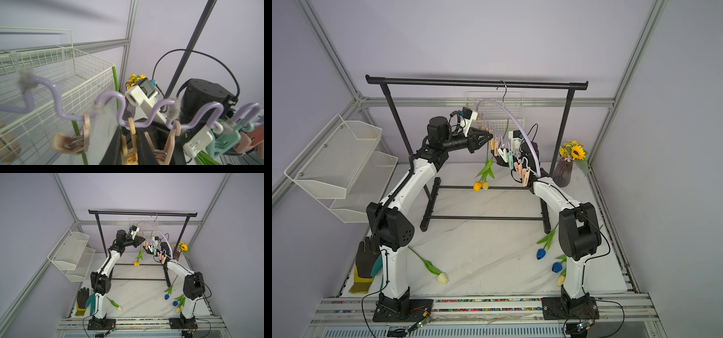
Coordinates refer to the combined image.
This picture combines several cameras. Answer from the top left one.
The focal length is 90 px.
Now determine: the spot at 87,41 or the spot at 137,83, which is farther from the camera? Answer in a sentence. The spot at 87,41, it's more distant.
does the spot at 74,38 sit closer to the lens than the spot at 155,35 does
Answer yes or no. Yes
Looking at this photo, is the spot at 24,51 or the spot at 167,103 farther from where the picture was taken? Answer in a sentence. The farther one is the spot at 24,51.
